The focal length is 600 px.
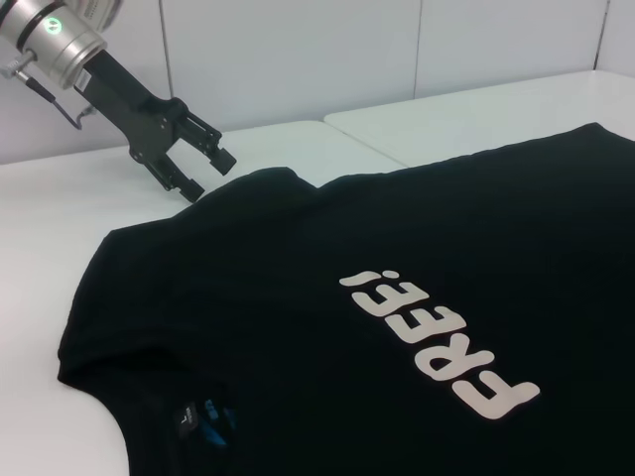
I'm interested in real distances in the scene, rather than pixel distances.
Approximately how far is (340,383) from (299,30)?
60.5 centimetres

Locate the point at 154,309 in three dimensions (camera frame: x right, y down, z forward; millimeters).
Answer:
(-122, 51, 437)

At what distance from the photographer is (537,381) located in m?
0.372

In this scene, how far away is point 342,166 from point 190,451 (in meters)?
0.451

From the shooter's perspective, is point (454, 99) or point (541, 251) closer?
point (541, 251)

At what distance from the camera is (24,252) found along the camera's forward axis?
529 mm

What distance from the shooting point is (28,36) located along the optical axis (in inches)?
20.78

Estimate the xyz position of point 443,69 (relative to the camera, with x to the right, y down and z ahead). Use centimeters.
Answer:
(19.7, -27.8, 99.0)

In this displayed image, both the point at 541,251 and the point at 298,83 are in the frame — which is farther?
the point at 298,83

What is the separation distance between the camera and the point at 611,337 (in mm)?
412

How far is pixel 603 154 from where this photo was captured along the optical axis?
726 millimetres

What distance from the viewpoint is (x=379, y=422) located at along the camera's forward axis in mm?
342

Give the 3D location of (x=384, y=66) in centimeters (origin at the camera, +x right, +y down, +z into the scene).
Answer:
(9.5, -26.8, 93.5)

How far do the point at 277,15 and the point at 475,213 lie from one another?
16.36 inches

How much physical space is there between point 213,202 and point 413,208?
0.645ft

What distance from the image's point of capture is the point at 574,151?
2.420 feet

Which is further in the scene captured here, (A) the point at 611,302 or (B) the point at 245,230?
(B) the point at 245,230

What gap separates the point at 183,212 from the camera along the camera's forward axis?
0.577 meters

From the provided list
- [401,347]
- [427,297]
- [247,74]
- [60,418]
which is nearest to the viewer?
[60,418]

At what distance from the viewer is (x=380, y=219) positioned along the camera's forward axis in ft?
1.885

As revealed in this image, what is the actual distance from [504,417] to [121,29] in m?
0.626

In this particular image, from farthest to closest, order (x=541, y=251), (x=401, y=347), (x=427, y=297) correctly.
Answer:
(x=541, y=251)
(x=427, y=297)
(x=401, y=347)

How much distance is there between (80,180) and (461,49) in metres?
0.636
